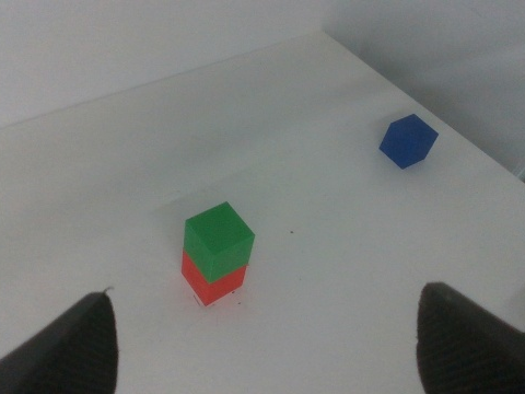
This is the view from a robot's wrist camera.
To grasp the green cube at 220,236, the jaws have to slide left.
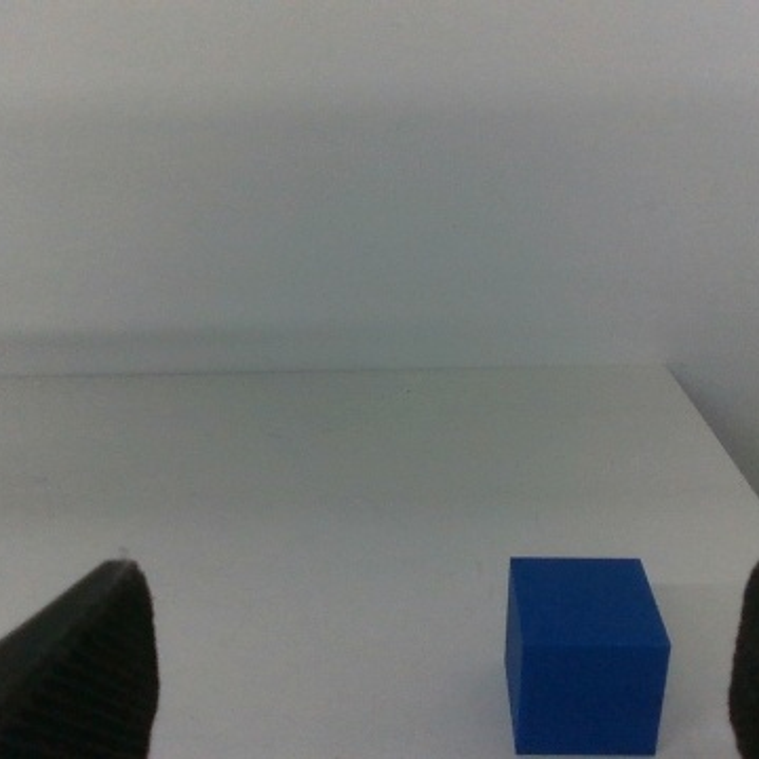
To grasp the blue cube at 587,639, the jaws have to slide right.
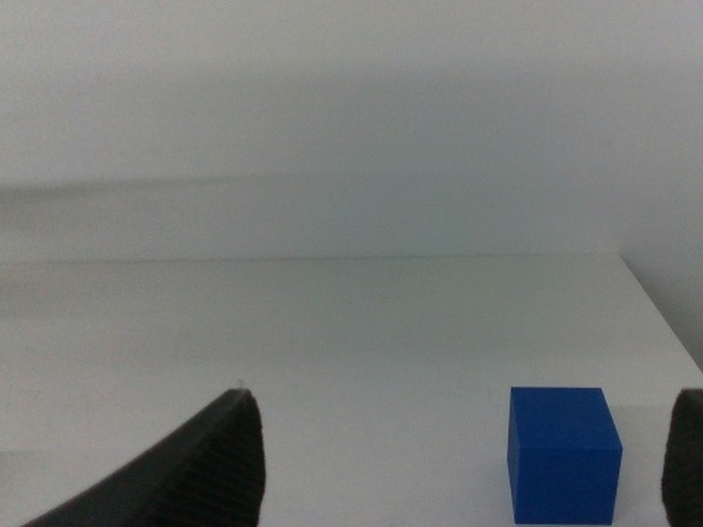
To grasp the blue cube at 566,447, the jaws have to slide right.
